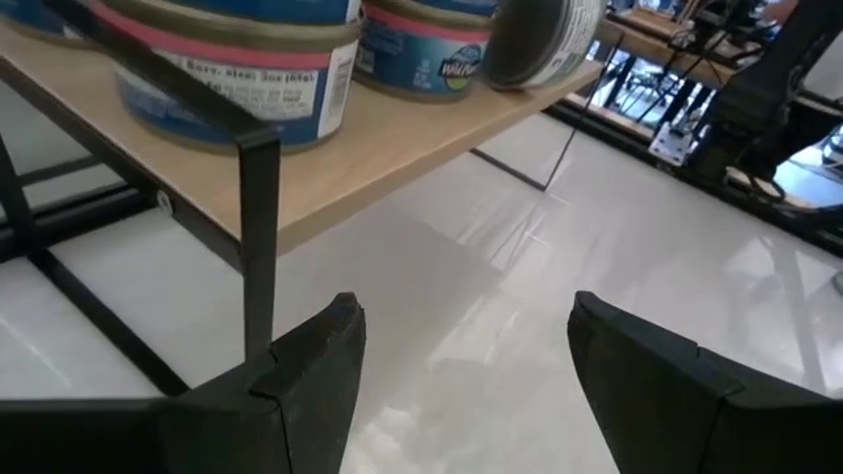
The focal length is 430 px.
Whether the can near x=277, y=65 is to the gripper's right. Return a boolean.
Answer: False
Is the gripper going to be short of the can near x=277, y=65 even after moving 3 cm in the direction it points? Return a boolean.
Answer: True
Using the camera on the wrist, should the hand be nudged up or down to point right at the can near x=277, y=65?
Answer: up
